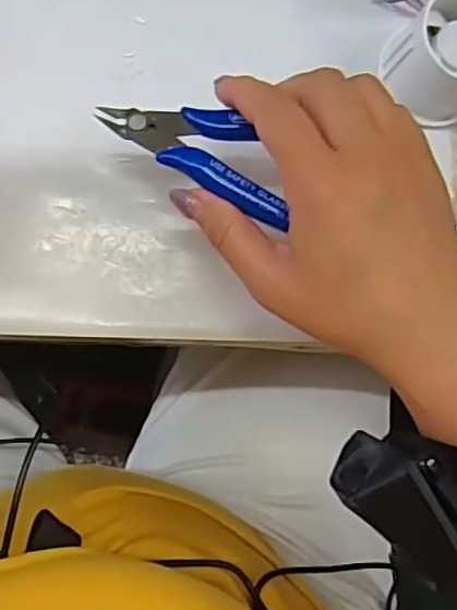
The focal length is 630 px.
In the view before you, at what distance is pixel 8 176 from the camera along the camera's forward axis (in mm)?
314

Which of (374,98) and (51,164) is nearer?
(374,98)

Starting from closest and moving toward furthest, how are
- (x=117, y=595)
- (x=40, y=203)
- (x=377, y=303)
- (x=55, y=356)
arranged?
(x=377, y=303)
(x=117, y=595)
(x=40, y=203)
(x=55, y=356)

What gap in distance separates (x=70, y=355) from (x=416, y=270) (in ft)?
2.742

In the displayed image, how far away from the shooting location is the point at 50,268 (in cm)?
31.6

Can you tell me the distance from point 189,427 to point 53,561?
17.8 cm

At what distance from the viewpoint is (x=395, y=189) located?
24.0cm

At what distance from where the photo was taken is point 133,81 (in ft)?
1.071

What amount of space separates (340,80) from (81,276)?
15.7 centimetres

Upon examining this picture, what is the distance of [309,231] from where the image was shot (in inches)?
9.52

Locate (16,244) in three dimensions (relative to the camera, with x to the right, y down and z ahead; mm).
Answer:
(-108, -31, 314)

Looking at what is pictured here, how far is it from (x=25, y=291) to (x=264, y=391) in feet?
0.670

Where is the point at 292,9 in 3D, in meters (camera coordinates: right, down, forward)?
(0.036, -0.166, 0.343)

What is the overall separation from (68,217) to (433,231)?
178 mm

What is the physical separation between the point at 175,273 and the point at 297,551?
0.223 m

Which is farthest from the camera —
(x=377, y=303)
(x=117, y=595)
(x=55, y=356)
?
(x=55, y=356)

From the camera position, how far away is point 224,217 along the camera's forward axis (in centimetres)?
26.4

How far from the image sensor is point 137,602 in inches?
10.86

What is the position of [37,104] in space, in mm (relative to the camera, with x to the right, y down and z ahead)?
(-101, -106, 320)

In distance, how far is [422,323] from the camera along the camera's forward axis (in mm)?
238

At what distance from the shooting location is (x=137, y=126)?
27.3 centimetres

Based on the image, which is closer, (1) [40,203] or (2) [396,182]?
(2) [396,182]
